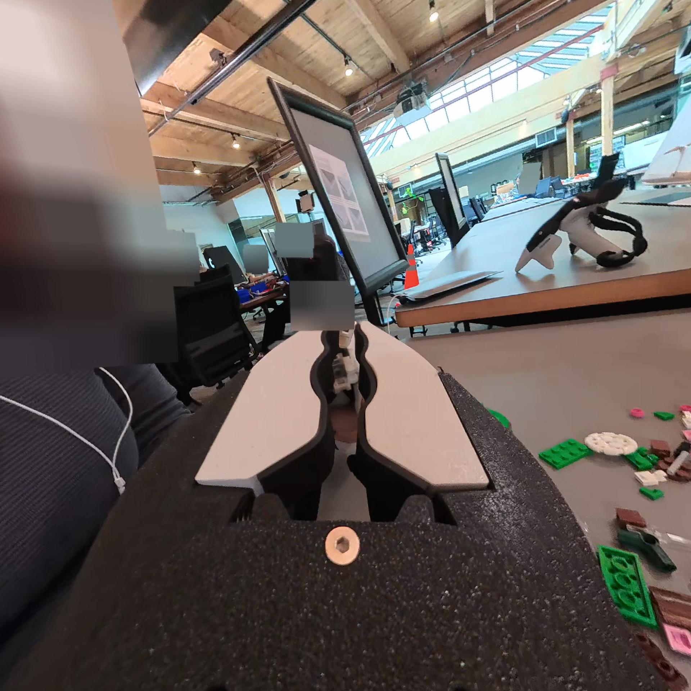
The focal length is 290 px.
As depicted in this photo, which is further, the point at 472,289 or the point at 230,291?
the point at 230,291

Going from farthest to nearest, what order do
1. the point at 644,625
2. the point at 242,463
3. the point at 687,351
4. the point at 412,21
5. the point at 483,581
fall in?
the point at 412,21
the point at 687,351
the point at 644,625
the point at 242,463
the point at 483,581

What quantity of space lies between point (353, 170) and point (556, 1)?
6077 millimetres

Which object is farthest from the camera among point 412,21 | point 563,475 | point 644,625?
point 412,21

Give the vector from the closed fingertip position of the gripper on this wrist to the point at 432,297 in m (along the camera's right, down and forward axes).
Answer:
(0.168, -0.083, 0.420)

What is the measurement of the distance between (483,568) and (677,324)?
469 mm

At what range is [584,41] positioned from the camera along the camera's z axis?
4.671 m

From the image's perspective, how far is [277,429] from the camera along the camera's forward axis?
74 mm

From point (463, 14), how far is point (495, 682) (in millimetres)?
6420

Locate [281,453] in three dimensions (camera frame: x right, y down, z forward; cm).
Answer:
(-1.5, 2.6, 6.8)

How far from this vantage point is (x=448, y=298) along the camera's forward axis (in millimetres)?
524

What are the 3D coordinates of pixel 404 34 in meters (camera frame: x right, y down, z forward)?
(0.855, -4.490, 4.189)

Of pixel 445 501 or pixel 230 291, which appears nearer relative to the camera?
pixel 445 501

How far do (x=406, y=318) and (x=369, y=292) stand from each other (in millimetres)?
115

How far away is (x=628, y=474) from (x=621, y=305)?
13.02 inches

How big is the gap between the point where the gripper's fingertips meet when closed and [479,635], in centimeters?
11.6

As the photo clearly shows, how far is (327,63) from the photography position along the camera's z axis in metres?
4.328

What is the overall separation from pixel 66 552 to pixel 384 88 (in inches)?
253.78

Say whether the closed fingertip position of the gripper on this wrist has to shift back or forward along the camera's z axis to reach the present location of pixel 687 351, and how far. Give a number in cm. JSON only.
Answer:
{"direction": "forward", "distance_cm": 14.5}

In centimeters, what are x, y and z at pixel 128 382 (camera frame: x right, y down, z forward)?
(-23.7, 4.1, 31.7)

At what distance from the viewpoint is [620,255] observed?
0.423 meters

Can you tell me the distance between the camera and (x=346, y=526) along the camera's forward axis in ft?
0.171

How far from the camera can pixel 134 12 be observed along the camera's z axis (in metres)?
2.096

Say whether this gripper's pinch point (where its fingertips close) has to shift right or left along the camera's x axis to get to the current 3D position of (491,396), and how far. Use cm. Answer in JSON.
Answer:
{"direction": "right", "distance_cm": 15.7}

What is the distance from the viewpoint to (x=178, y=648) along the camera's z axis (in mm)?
39

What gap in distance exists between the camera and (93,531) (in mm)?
239

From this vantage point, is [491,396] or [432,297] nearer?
[491,396]
